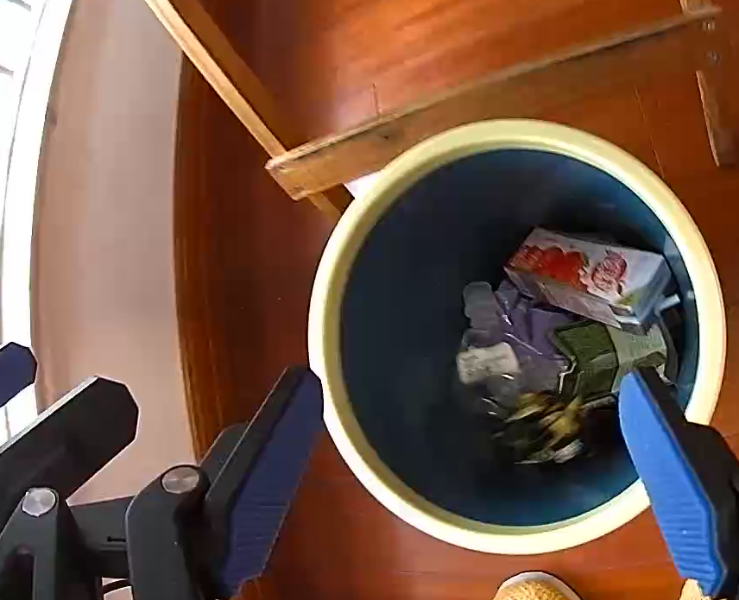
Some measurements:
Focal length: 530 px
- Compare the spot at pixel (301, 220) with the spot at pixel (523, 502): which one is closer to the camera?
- The spot at pixel (523, 502)
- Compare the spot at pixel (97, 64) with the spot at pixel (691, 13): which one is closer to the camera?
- The spot at pixel (691, 13)
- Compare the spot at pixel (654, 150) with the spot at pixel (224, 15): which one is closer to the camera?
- The spot at pixel (654, 150)
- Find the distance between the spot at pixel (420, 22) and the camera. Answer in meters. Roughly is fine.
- 0.60 m
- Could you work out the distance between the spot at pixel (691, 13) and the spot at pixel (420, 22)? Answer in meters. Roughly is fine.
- 0.39 m
